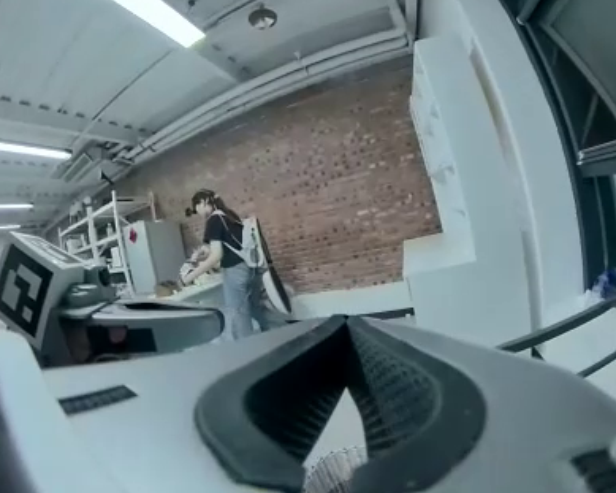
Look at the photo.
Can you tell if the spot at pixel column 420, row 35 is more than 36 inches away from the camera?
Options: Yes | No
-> Yes
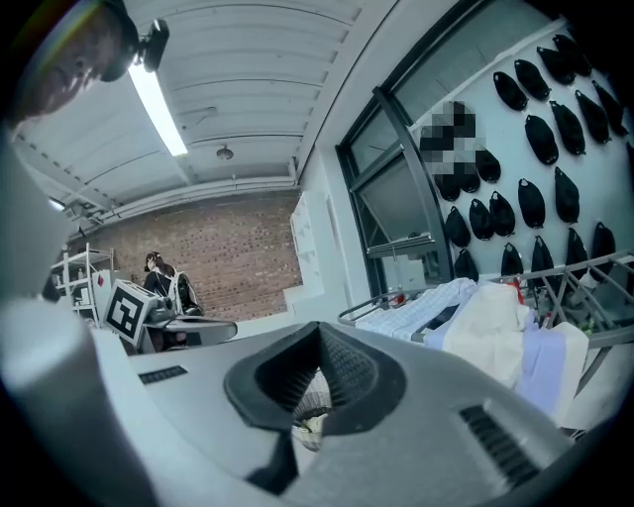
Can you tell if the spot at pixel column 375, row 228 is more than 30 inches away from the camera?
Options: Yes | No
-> Yes
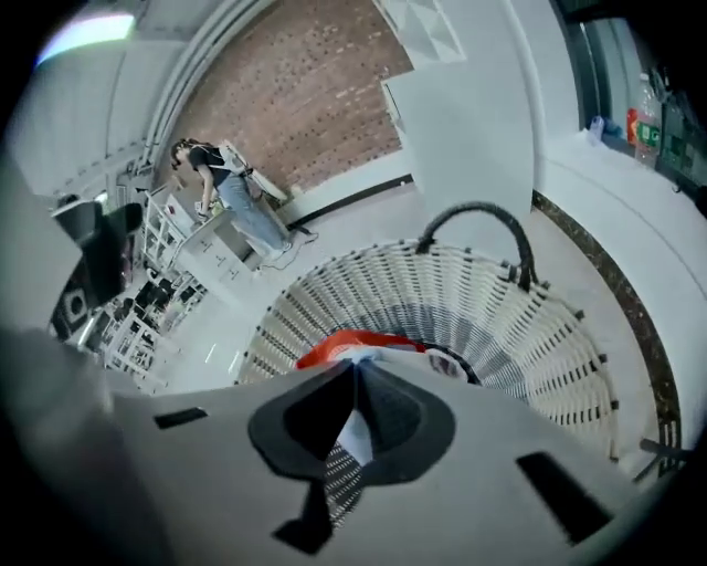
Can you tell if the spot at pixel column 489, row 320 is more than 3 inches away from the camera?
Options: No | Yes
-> Yes
